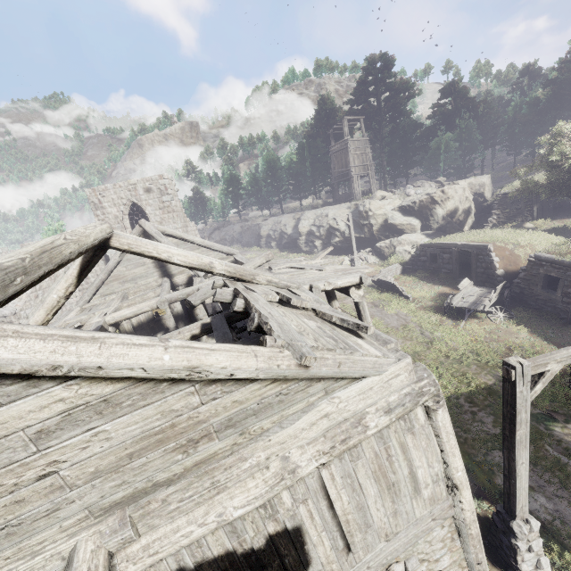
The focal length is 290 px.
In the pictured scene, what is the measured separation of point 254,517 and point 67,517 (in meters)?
2.13

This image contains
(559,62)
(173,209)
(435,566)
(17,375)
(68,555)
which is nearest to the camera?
(17,375)

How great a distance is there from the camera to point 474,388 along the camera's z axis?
10477 mm

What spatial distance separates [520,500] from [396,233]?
22937 mm

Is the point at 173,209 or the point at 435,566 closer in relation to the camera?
the point at 435,566

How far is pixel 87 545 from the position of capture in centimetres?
302

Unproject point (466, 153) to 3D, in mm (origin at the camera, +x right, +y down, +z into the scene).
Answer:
(24126, -17573, 38125)

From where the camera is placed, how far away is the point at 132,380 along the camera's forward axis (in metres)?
2.88

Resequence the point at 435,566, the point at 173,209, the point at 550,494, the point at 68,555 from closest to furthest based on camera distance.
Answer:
1. the point at 68,555
2. the point at 435,566
3. the point at 550,494
4. the point at 173,209

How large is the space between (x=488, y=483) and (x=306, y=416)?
23.7 feet

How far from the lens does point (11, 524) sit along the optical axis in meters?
2.85

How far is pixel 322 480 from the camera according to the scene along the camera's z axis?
402cm

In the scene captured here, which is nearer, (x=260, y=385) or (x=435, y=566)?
(x=260, y=385)

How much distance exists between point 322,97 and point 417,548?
48.5 m

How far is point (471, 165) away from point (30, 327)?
47021mm

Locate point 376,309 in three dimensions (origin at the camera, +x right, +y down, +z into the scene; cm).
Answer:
(545, 142, 1719)

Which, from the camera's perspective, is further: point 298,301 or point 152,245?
point 152,245

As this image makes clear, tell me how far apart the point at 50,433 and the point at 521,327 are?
55.3ft

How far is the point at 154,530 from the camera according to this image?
336 centimetres

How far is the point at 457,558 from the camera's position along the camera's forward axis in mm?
5359

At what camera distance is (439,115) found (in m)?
39.3

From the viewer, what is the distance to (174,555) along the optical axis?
3498mm

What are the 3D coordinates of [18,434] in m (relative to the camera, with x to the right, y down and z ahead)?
(-2.46, 1.37, 2.63)
